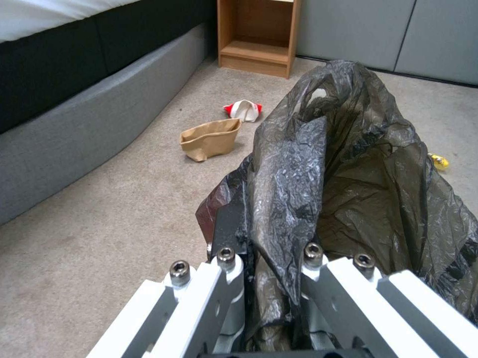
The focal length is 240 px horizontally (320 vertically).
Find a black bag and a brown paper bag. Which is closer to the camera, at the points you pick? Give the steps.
Black bag: at (318, 164), depth ≈ 13.3 cm
Brown paper bag: at (209, 140), depth ≈ 73.0 cm
Compare the depths: 13.3 < 73.0
Closer: black bag
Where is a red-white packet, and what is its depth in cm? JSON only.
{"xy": [243, 109], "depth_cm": 85.1}
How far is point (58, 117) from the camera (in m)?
0.563
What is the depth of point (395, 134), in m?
0.181
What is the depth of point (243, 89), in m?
1.047
